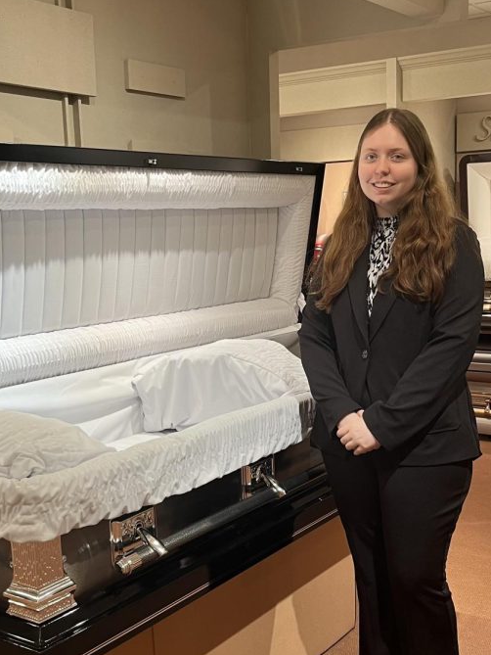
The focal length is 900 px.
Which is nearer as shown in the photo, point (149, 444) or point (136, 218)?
point (149, 444)

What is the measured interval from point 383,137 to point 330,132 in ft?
16.3

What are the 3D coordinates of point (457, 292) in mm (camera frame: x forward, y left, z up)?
(1956, -460, 76)

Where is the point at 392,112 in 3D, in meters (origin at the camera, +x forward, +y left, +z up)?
(2.02, -0.33, 0.48)

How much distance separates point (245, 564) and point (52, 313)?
88cm

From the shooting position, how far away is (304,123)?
697cm

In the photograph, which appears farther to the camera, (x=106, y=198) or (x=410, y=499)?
(x=106, y=198)

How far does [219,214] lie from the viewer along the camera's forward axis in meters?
2.83

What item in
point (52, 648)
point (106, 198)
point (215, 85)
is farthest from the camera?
point (215, 85)

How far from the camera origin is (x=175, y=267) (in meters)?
2.78

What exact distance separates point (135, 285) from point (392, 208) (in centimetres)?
91

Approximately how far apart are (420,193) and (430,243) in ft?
0.43

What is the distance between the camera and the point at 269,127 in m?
3.11

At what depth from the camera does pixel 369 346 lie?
6.70 feet

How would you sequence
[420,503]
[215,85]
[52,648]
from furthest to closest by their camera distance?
[215,85] > [420,503] > [52,648]

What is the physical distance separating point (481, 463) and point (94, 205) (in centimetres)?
297

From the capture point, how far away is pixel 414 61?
6.45 metres

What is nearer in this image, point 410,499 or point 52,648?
point 52,648

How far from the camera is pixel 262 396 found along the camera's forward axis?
2394mm

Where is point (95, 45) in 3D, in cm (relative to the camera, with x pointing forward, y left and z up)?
(256, 42, 78)

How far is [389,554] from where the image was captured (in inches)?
79.9

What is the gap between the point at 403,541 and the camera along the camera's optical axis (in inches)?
78.5

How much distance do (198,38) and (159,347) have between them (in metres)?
1.00
